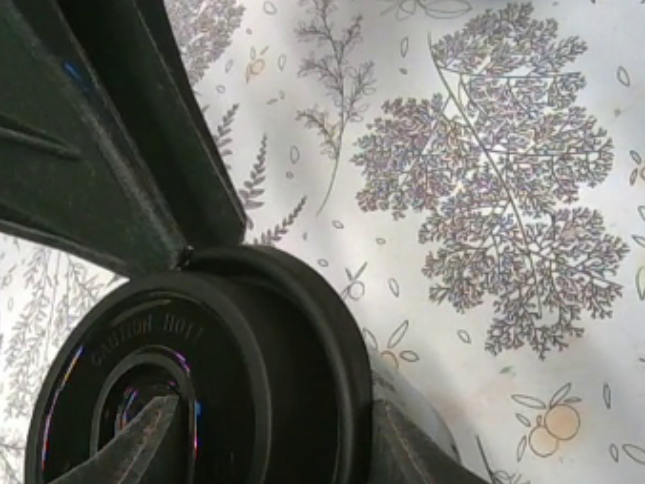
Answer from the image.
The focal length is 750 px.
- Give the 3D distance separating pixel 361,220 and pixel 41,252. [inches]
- 7.8 in
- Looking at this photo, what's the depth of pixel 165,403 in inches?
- 5.4 in
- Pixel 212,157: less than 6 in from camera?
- no
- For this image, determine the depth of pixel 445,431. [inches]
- 8.8 in
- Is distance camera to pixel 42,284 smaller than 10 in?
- no
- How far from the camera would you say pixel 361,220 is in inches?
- 11.0 in
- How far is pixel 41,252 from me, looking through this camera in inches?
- 15.4 in
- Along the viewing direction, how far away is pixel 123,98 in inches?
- 7.3 in
